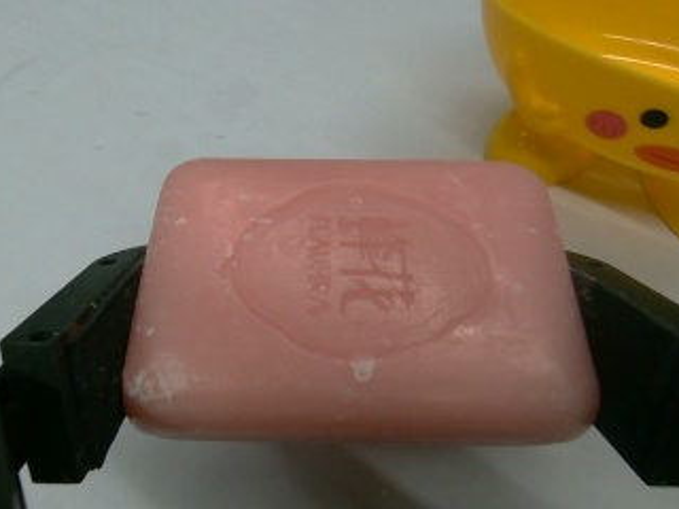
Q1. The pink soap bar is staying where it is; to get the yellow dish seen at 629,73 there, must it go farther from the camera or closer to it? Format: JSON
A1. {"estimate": "closer"}

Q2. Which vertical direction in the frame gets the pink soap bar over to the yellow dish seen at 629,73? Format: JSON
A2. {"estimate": "up"}

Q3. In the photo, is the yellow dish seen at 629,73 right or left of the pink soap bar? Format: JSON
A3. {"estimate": "right"}

